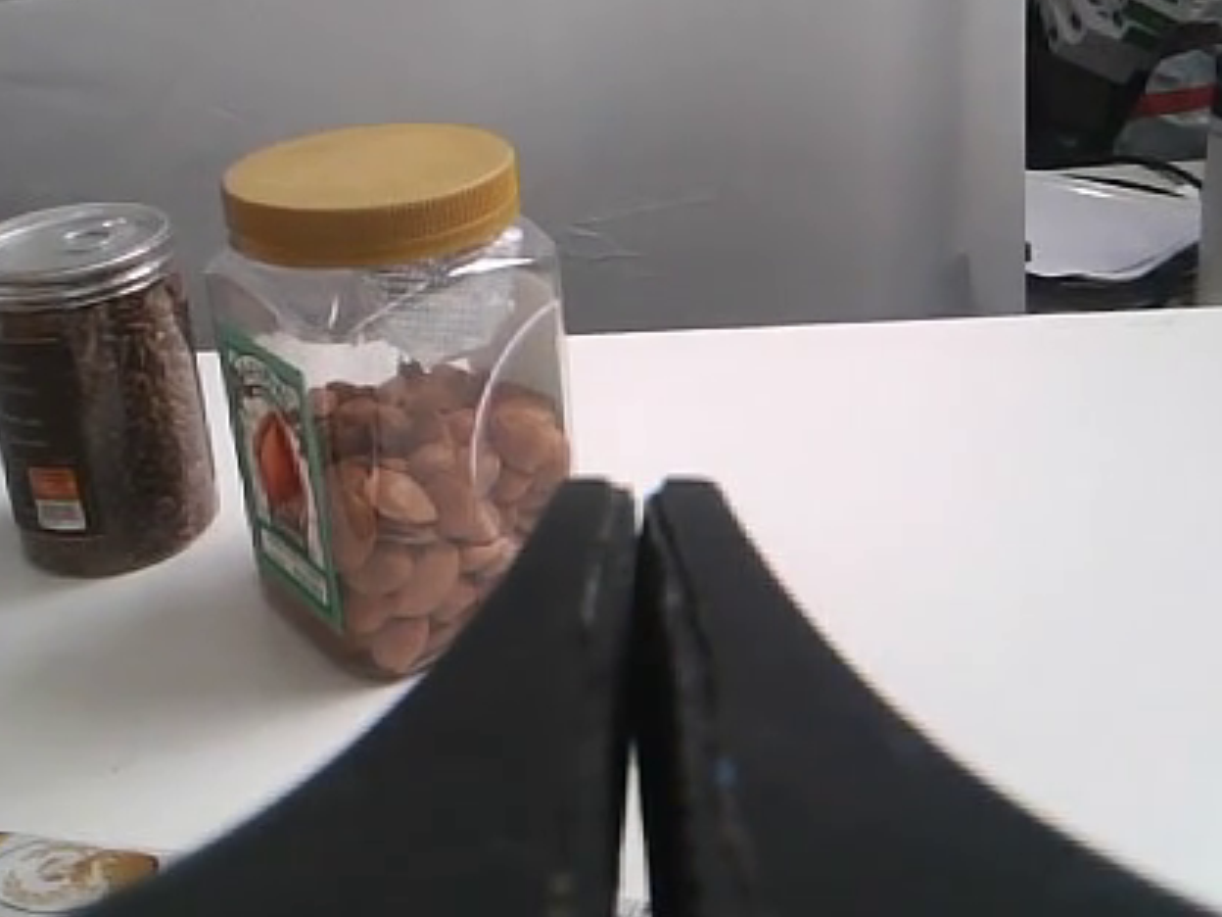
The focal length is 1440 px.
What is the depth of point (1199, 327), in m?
0.69
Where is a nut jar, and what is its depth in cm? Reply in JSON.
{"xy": [380, 283], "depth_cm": 44.1}
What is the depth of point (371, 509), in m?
0.46
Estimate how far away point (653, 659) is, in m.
0.10
